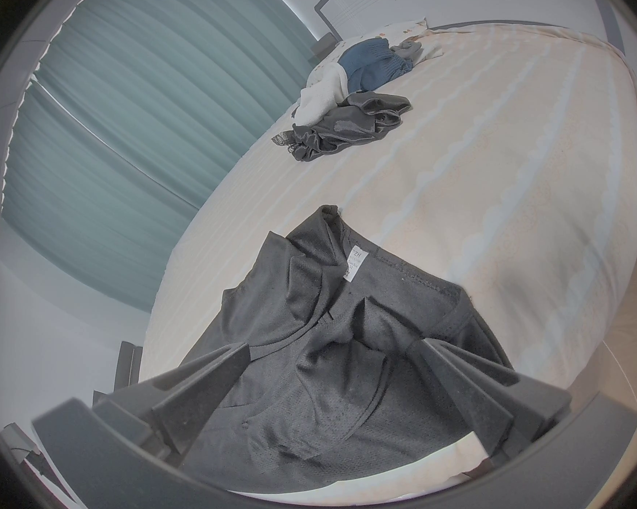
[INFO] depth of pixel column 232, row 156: 135.8cm
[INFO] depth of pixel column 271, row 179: 43.5cm
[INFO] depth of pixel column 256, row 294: 21.3cm
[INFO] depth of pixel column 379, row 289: 14.4cm
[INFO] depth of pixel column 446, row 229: 12.7cm
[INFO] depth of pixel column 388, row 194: 18.3cm
